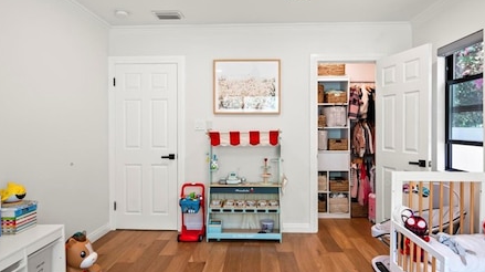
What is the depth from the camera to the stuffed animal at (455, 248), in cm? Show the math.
Edges: (435, 234), (467, 262)
Actual span across the line of sight ~ 28.3 cm
Span in the image = sqrt((467 - 435)**2 + (262 - 234)**2) = 43 px
Focal length ~ 280 px
Distance = focal length * actual span / span in the image = 280 * 28.3 / 43 = 184.3 cm
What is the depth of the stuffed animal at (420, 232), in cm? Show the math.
Edges: (416, 215), (415, 262)
Actual span across the line of sight ~ 33.0 cm
Span in the image = sqrt((416 - 415)**2 + (262 - 215)**2) = 47 px
Distance = focal length * actual span / span in the image = 280 * 33.0 / 47 = 196.6 cm
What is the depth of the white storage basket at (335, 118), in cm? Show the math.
Edges: (324, 114), (346, 114)
Actual span across the line of sight ~ 31.8 cm
Span in the image = 346 - 324 = 22 px
Distance = focal length * actual span / span in the image = 280 * 31.8 / 22 = 404.7 cm
